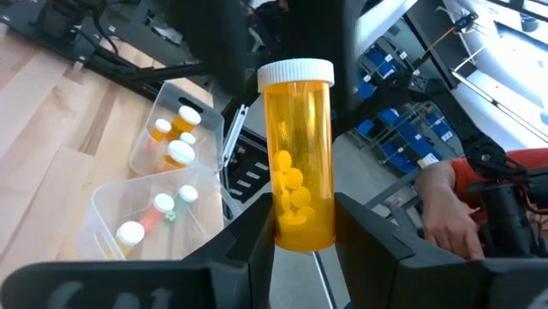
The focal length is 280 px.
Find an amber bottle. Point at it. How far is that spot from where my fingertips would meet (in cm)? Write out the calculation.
Where the fingertips would meet: at (302, 206), depth ≈ 11.0 cm
Amber bottle: at (298, 154), depth ≈ 9.7 cm
Forward = object depth - fingertip depth = 9.7 - 11.0 = -1.3 cm
Right of the fingertips ≈ -0.3 cm
Down from the fingertips ≈ -2.0 cm
Straight-line distance = √(forward² + right² + down²) = √((-1.3)² + (-0.3)² + (-2.0)²) = 2.4 cm
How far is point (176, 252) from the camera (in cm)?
40.8
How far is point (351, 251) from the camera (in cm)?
8.2
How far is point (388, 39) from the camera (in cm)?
506.6
